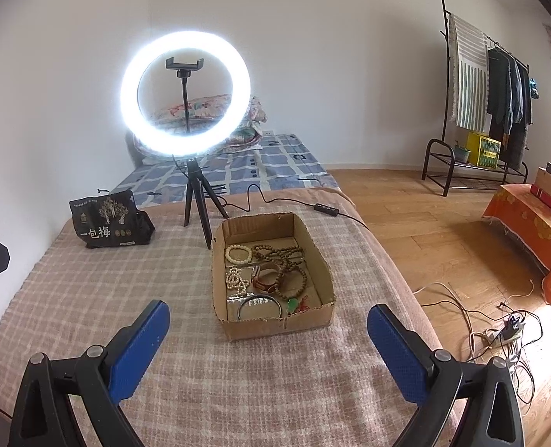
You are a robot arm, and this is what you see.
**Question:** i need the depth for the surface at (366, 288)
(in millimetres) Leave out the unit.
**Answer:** 399

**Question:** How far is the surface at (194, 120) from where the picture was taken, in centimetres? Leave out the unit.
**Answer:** 112.6

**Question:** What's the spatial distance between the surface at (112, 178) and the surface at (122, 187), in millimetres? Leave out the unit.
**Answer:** 84

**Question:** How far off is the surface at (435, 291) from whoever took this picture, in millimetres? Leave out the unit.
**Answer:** 769

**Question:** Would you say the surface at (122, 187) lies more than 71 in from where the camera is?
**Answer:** no

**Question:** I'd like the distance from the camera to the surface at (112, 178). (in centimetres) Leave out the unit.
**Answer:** 97.6

